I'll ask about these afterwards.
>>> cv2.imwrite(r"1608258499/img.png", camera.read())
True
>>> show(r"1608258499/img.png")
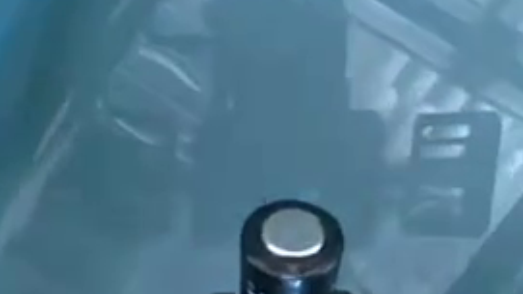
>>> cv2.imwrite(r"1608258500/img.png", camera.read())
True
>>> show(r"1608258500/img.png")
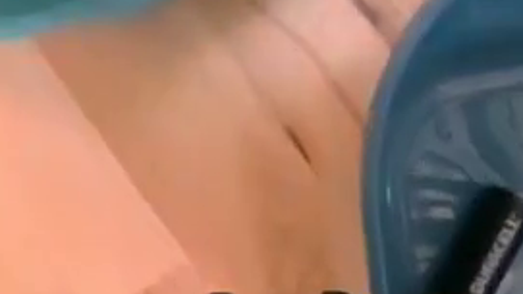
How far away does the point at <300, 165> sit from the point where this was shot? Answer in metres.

0.177 meters.

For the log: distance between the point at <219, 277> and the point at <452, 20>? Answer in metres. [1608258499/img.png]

0.076 meters.

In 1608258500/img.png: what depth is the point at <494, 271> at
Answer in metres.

0.166 meters.

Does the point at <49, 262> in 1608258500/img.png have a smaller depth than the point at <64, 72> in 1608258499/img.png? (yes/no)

No.

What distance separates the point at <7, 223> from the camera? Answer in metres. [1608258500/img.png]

0.179 meters.

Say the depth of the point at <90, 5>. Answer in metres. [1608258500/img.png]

0.111 meters.

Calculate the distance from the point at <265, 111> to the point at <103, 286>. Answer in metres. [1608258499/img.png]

0.057 meters.

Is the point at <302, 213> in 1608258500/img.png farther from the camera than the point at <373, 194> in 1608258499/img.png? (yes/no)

Yes.

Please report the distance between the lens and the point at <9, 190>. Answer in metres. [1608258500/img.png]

0.178 meters.

